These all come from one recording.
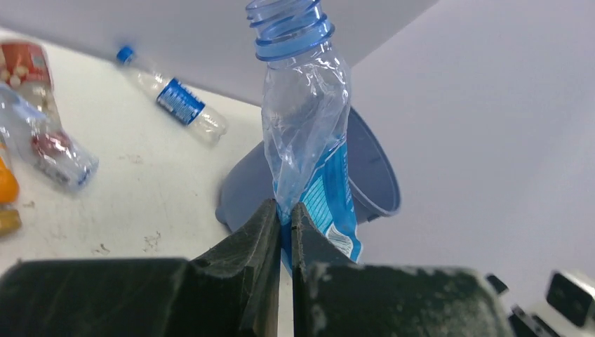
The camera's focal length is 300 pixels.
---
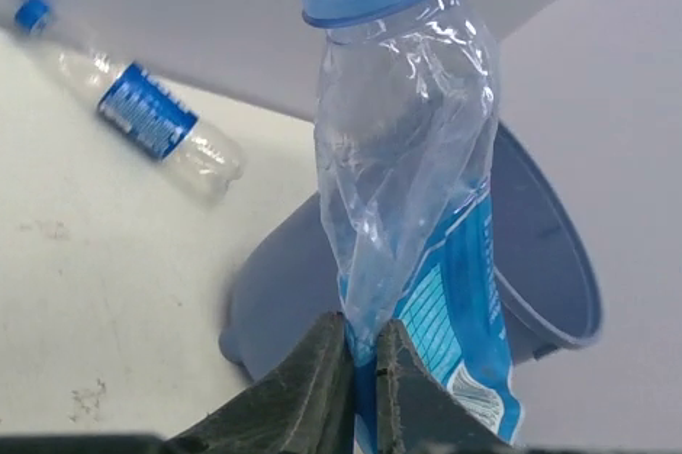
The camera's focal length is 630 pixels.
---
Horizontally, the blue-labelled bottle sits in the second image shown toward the left.
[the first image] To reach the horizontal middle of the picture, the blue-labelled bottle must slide right.
